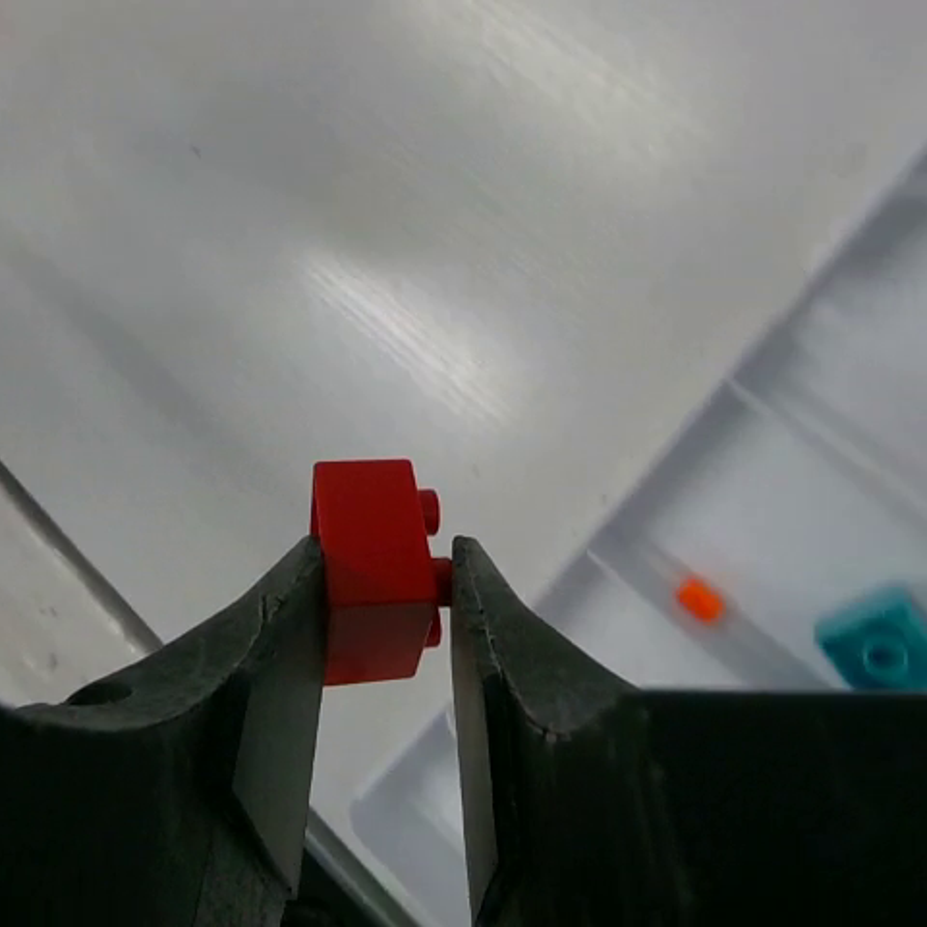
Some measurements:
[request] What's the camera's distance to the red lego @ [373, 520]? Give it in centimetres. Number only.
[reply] 13.2
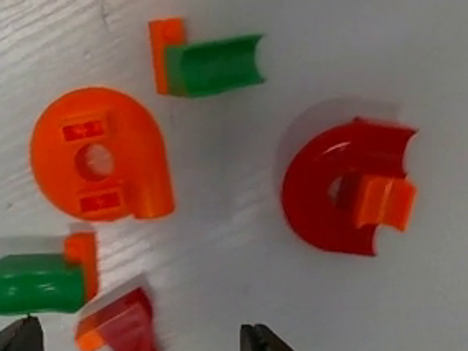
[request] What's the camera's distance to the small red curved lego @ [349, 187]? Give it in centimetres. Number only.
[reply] 21.7
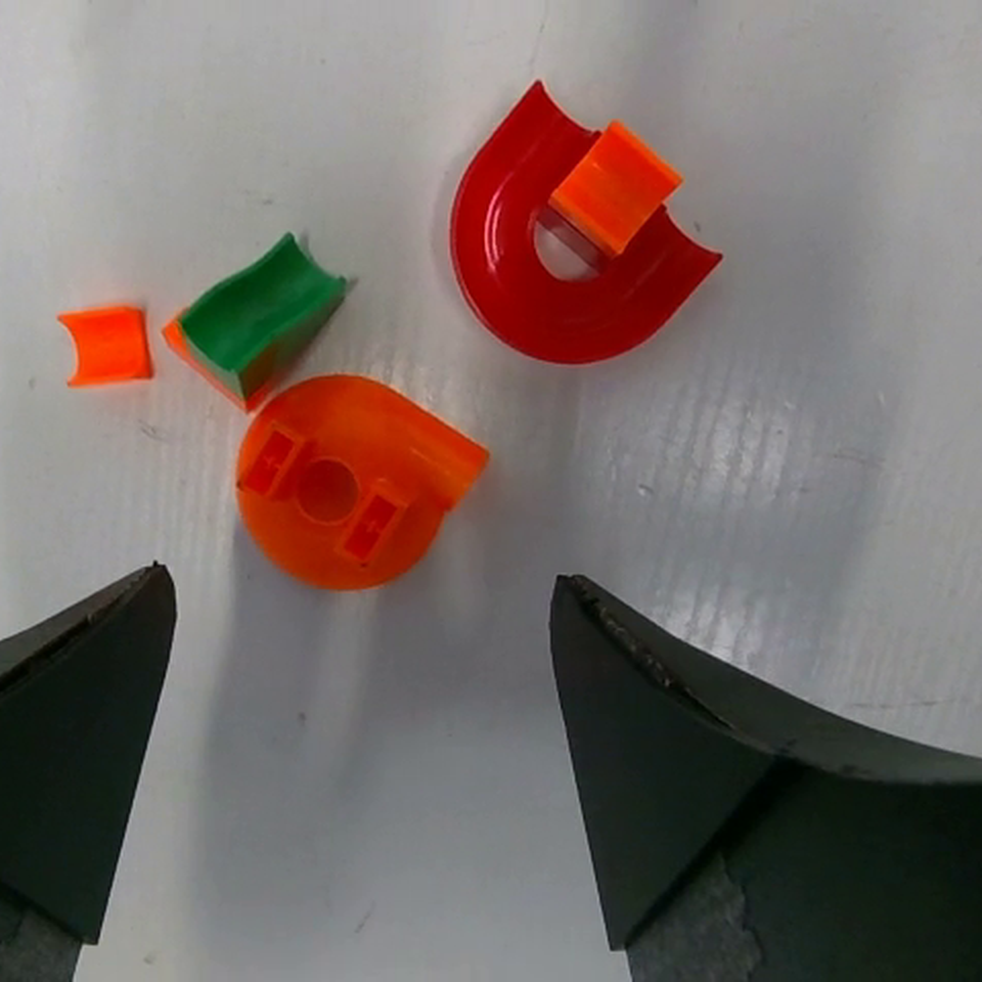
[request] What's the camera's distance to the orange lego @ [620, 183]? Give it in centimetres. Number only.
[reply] 13.8
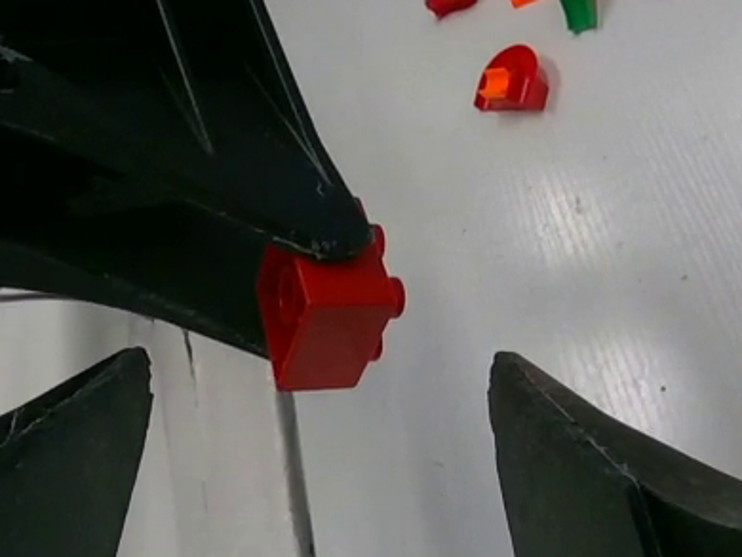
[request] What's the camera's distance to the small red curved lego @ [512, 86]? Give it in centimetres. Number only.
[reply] 46.4
